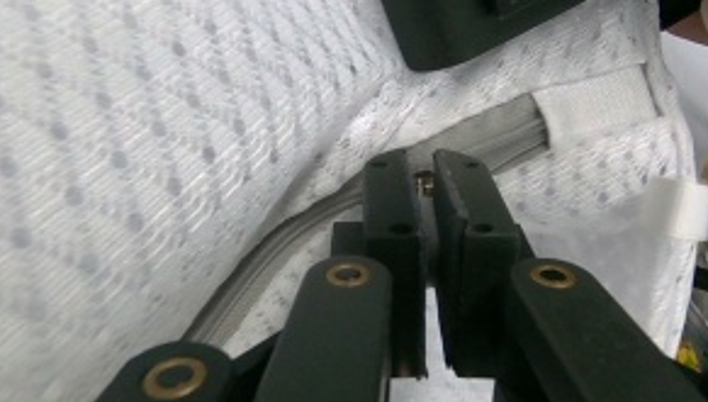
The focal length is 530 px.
How far does the surface at x=142, y=137 lie from the point of view of this shot?
approx. 4.1 inches

How far does the surface at x=154, y=291 lie from the point of view of this shot?
approx. 4.0 inches

How far does the grey zip track near x=271, y=259 lie from the point of view of this shot?
approx. 4.1 inches

How far does the surface at x=200, y=247 lie from the point of view of this shot?
approx. 4.2 inches

How far does the surface at x=273, y=93 lie from the point of view of this shot?
approx. 4.5 inches

